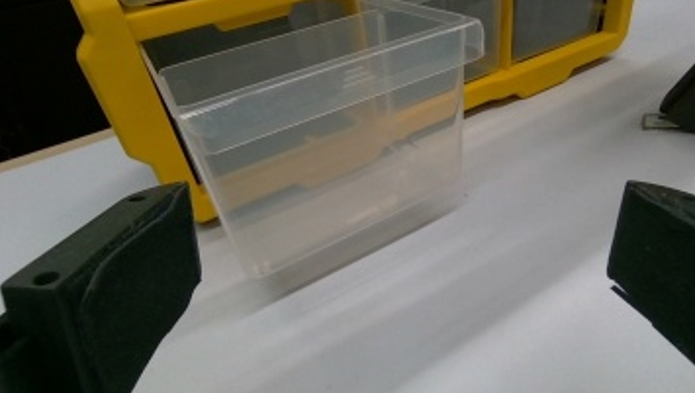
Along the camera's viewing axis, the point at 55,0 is 42 inches out.
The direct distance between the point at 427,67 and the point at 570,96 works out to 9 inches.
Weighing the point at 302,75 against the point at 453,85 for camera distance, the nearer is the point at 302,75.
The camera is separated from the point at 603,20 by 14 inches.
